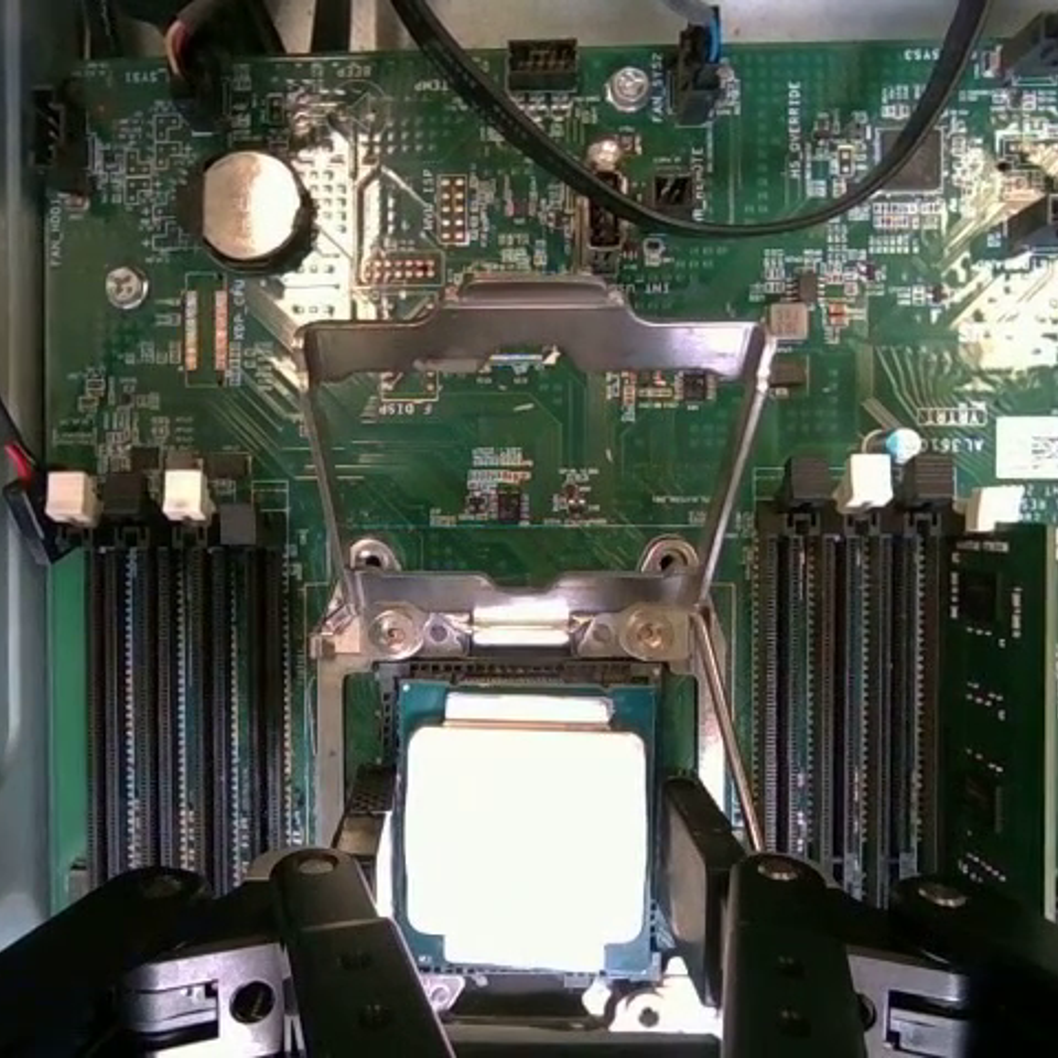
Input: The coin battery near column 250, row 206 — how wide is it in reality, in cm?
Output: roughly 2.1 centimetres
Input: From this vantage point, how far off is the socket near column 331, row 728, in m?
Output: roughly 0.162 metres
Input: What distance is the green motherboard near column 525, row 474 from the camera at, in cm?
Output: roughly 16.2 centimetres
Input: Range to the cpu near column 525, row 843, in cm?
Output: roughly 15.4 centimetres
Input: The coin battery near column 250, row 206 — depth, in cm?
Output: roughly 15.8 centimetres
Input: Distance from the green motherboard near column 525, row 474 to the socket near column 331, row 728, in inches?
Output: roughly 2.3 inches
